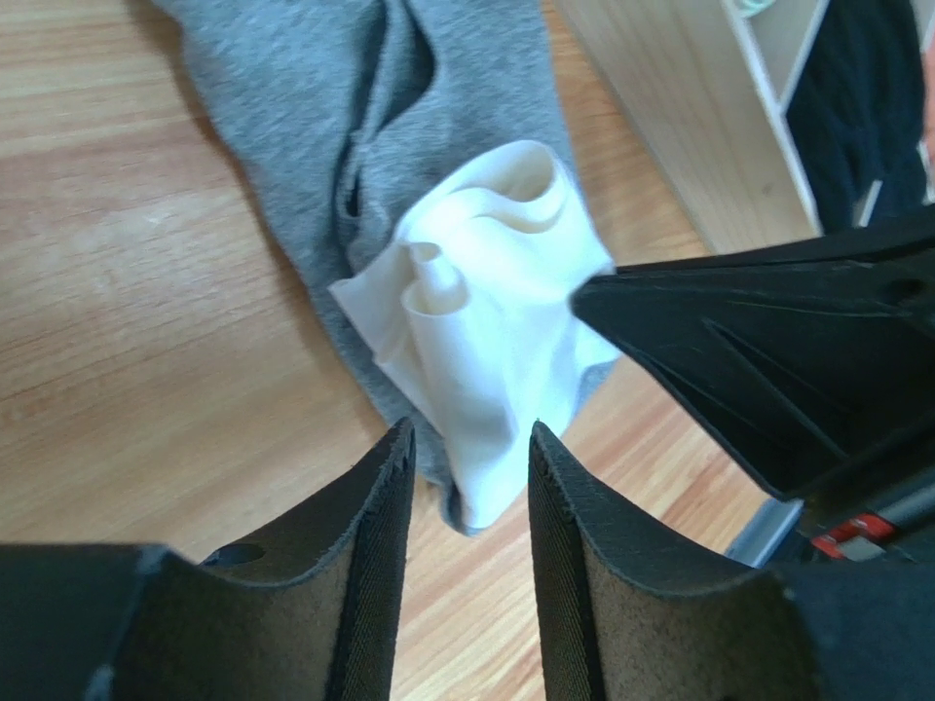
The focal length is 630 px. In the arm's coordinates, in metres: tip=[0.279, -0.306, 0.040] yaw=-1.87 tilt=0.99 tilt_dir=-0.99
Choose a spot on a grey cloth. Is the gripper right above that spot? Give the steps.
Grey cloth: at (362, 91)
Where the gripper would land: (462, 434)
Error right in the picture ≈ -0.016 m
Error up in the picture ≈ 0.078 m
Picture right, in the arm's axes = (cos(yaw), sin(yaw)) = (cos(-1.87), sin(-1.87)) = (-0.295, -0.956)
Picture up, in the arm's axes = (-sin(yaw), cos(yaw)) = (0.956, -0.295)
Move = error right · picture right + error up · picture up = -0.016 · (-0.295, -0.956) + 0.078 · (0.956, -0.295) = (0.079, -0.008) m
New position = tip + move = (0.279, -0.306) + (0.079, -0.008) = (0.358, -0.314) m
Length of the move = √(0.079² + (-0.008)²) = 0.079 m
Lined up (within 0.02 m)? 0.079 ≥ 0.02, so no
